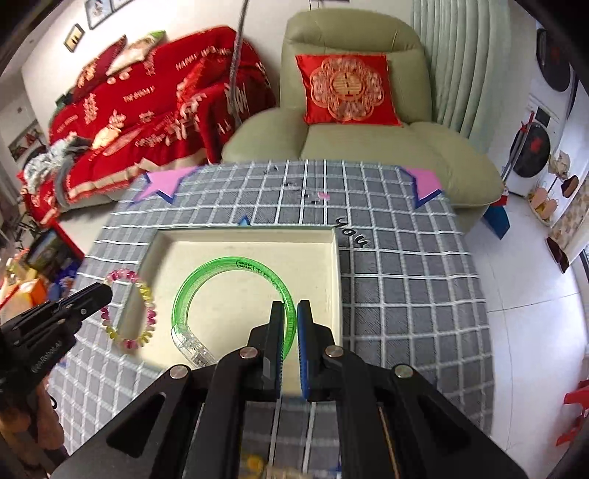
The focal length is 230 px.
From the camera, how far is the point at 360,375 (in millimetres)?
62

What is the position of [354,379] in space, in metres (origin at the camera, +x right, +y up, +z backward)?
(0.021, -0.040, -0.061)

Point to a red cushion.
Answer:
(349, 89)

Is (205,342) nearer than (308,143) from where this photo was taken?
Yes

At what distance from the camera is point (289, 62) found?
79.3 centimetres

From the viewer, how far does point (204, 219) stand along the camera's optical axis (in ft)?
1.240

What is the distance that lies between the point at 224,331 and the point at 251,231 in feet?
0.468

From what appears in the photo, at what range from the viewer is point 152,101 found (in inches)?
42.57

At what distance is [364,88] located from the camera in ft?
2.312

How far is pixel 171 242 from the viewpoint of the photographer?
1.146 ft

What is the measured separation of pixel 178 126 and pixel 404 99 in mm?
986

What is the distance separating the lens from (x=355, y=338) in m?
0.245

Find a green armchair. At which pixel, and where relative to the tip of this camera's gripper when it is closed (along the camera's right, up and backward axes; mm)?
(352, 140), offset (222, 424, -567)

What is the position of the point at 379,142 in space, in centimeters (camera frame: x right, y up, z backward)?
(31.7, 37.9, -67.5)

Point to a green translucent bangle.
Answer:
[204,276]

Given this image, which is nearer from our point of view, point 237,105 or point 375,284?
point 375,284

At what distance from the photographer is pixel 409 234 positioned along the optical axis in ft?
1.070

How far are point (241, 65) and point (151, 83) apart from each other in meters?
0.662

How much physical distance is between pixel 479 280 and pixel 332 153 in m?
0.550

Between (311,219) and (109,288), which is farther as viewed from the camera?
(311,219)
